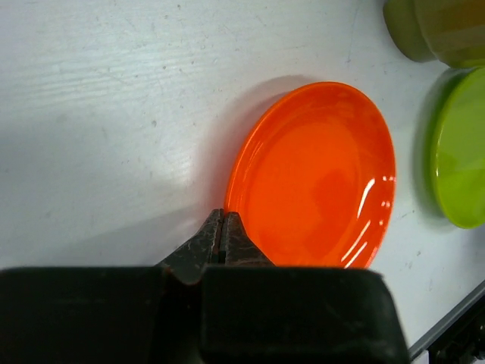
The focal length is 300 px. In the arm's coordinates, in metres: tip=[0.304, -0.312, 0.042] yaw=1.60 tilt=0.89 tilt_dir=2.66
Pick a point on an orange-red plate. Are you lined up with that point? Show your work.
Orange-red plate: at (311, 189)
Going straight down, the gripper lands at: (205, 209)
Offset right in the picture ≈ 0.072 m
Offset up in the picture ≈ 0.008 m
Picture right, in the arm's axes = (cos(yaw), sin(yaw)) = (cos(1.60), sin(1.60)) = (-0.029, 1.000)
Picture up, in the arm's axes = (-sin(yaw), cos(yaw)) = (-1.000, -0.029)
Move = offset right × picture right + offset up × picture up = 0.072 × (-0.029, 1.000) + 0.008 × (-1.000, -0.029) = (-0.010, 0.072) m
New position = tip + move = (0.304, -0.312) + (-0.010, 0.072) = (0.294, -0.240) m
Length of the move = √((-0.010)² + 0.072²) = 0.073 m
Lined up (within 0.02 m)? 0.073 ≥ 0.02, so no
